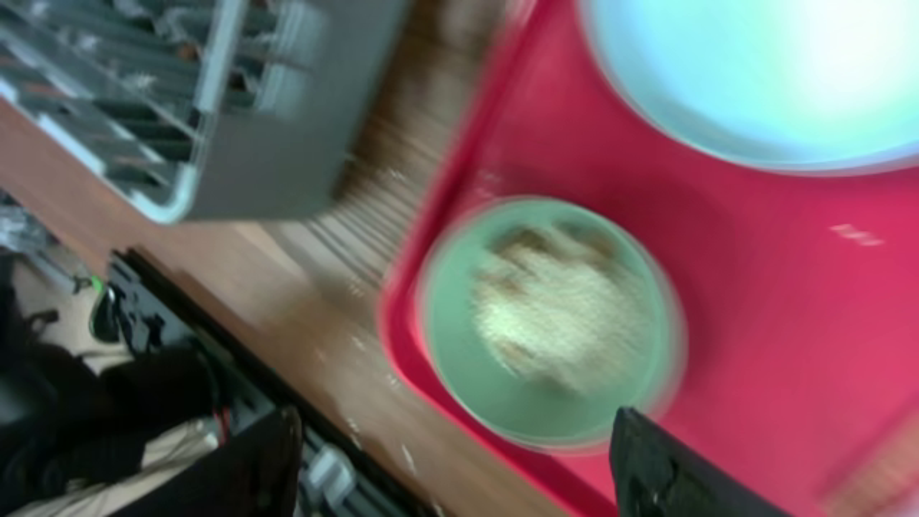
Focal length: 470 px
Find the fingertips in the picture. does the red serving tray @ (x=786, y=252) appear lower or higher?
In the picture, the red serving tray @ (x=786, y=252) appears higher than the fingertips.
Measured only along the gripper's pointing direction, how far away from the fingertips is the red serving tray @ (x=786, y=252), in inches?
Around 4.8 in forward.
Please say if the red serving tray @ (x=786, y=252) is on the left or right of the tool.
The answer is right.
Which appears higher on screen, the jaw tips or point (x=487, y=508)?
The jaw tips are higher in the picture.
